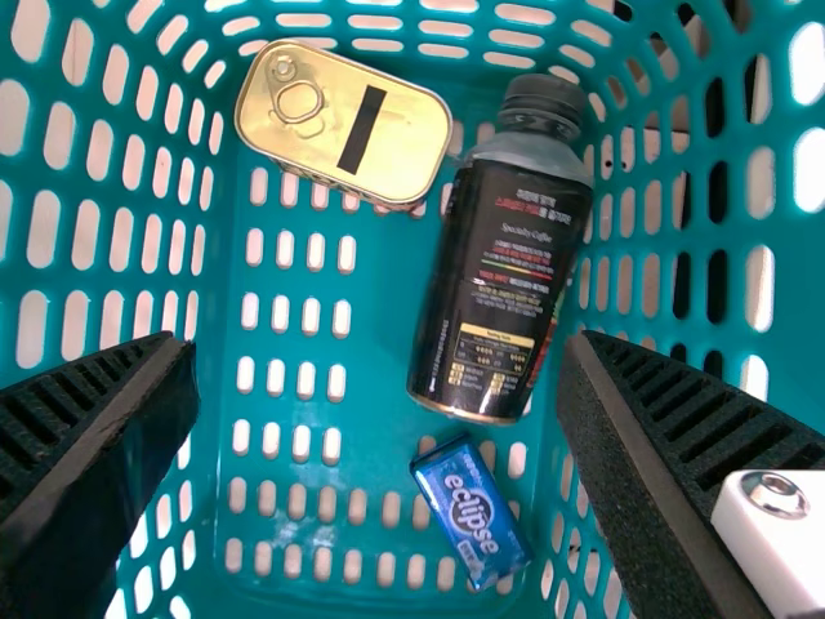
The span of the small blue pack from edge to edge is 3.7 cm.
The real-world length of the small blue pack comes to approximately 7.8 cm.
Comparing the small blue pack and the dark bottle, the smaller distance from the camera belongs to the dark bottle.
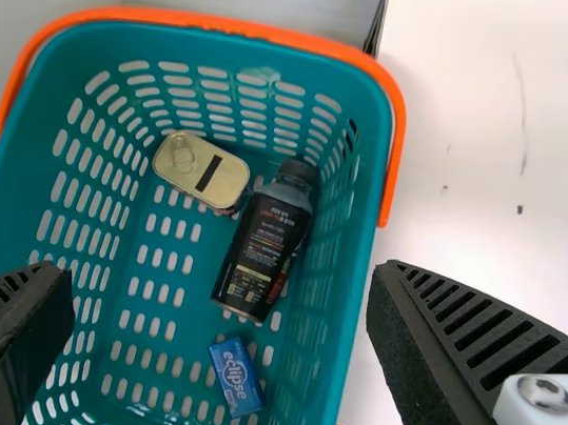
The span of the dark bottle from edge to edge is 6.3 cm.
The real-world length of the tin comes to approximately 10.2 cm.
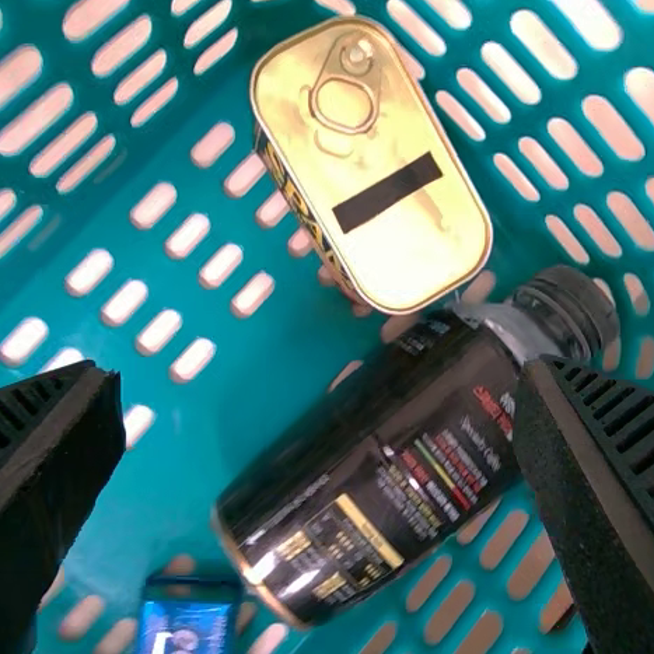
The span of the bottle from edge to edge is 6.8 cm.
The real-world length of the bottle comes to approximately 16.3 cm.
